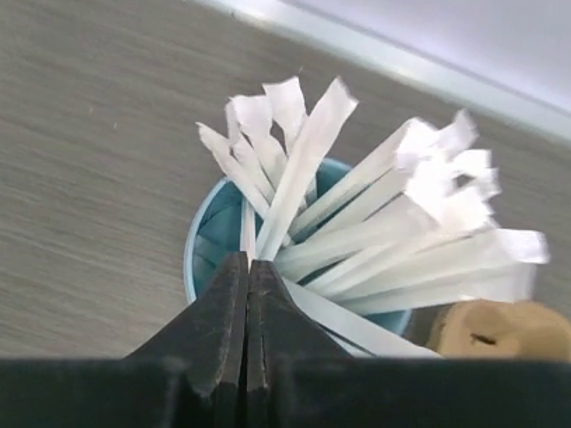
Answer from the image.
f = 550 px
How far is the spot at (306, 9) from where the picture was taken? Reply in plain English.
The spot at (306, 9) lies at roughly 17.2in from the camera.

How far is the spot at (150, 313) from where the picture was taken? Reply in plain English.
The spot at (150, 313) lies at roughly 15.0in from the camera.

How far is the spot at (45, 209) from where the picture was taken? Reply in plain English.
The spot at (45, 209) lies at roughly 14.7in from the camera.

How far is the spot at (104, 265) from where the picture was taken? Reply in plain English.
The spot at (104, 265) lies at roughly 14.9in from the camera.

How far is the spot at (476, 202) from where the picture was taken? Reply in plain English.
The spot at (476, 202) lies at roughly 7.9in from the camera.

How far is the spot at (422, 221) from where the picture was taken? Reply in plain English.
The spot at (422, 221) lies at roughly 8.1in from the camera.

